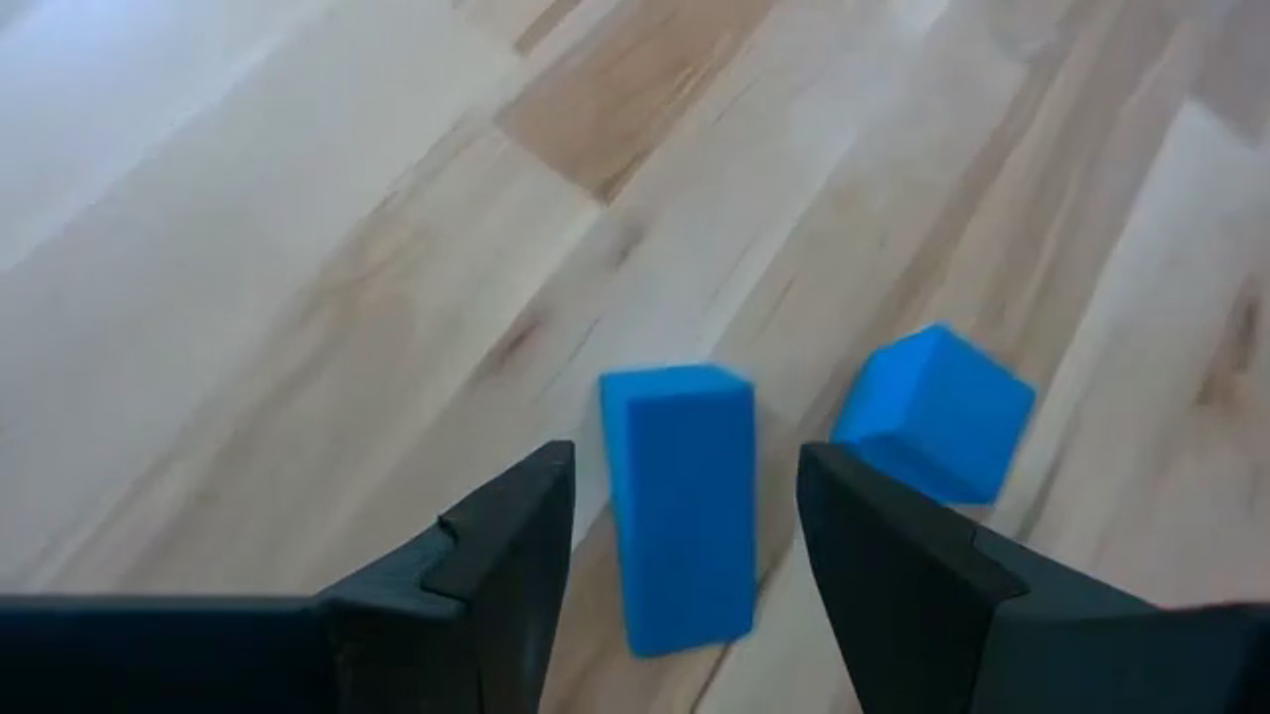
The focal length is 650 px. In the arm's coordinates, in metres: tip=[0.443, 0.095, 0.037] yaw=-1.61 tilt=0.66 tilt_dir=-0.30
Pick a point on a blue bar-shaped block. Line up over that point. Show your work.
Blue bar-shaped block: pixel (677, 504)
Spot straight below the gripper: (658, 490)
Offset right in the image ≈ 0.005 m
Offset up in the image ≈ -0.003 m
Image right, in the arm's axes = (cos(yaw), sin(yaw)) = (cos(-1.61), sin(-1.61)) = (-0.039, -0.999)
Image up, in the arm's axes = (-sin(yaw), cos(yaw)) = (0.999, -0.039)
Move = offset right × image right + offset up × image up = 0.005 × (-0.039, -0.999) + (-0.003) × (0.999, -0.039) = (-0.003, -0.005) m
New position = tip + move = (0.443, 0.095) + (-0.003, -0.005) = (0.440, 0.090) m
Distance to move = √((-0.003)² + (-0.005)²) = 0.006 m
Lined up already (within 0.02 m)? 0.006 < 0.02, so yes
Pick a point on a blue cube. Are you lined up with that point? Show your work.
Blue cube: pixel (933, 413)
Spot straight below the gripper: (658, 490)
Offset right in the image ≈ 0.060 m
Offset up in the image ≈ 0.017 m
Image right, in the arm's axes = (cos(yaw), sin(yaw)) = (cos(-1.61), sin(-1.61)) = (-0.039, -0.999)
Image up, in the arm's axes = (-sin(yaw), cos(yaw)) = (0.999, -0.039)
Move = offset right × image right + offset up × image up = 0.060 × (-0.039, -0.999) + 0.017 × (0.999, -0.039) = (0.015, -0.061) m
New position = tip + move = (0.443, 0.095) + (0.015, -0.061) = (0.458, 0.034) m
Distance to move = √(0.015² + (-0.061)²) = 0.063 m
Lined up (within 0.02 m)? 0.063 ≥ 0.02, so no
